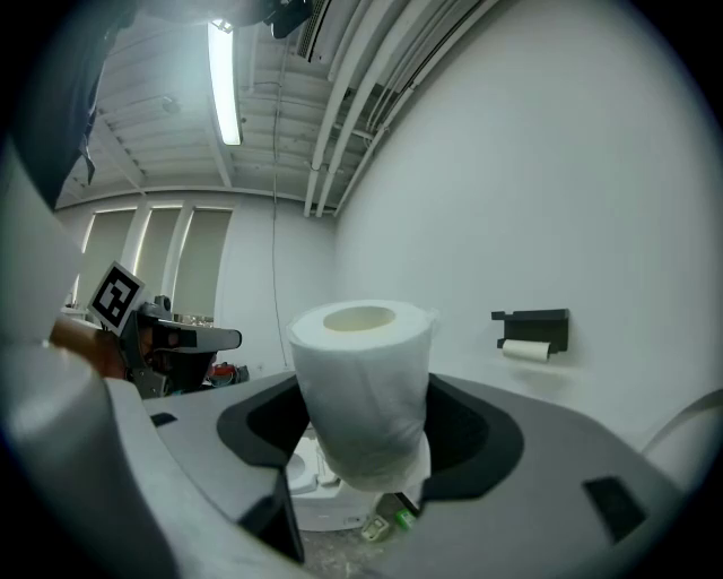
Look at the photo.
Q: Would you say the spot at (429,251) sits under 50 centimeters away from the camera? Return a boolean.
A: False
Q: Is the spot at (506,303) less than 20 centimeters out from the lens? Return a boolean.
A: False
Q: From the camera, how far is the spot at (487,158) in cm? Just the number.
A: 43.6
